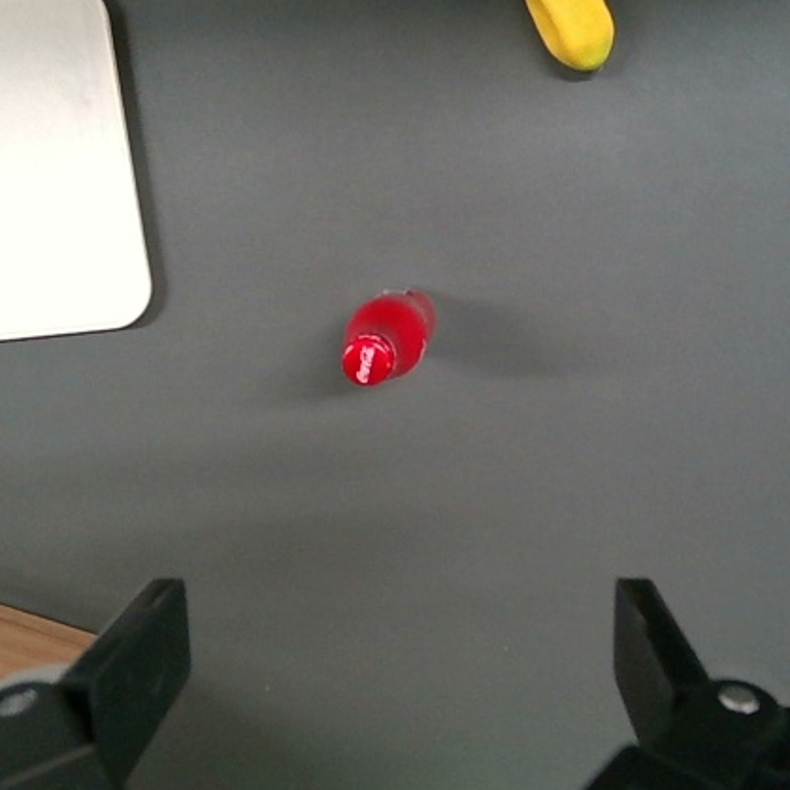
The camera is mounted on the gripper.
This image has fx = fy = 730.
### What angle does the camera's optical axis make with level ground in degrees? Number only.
75

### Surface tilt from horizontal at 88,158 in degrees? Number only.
2

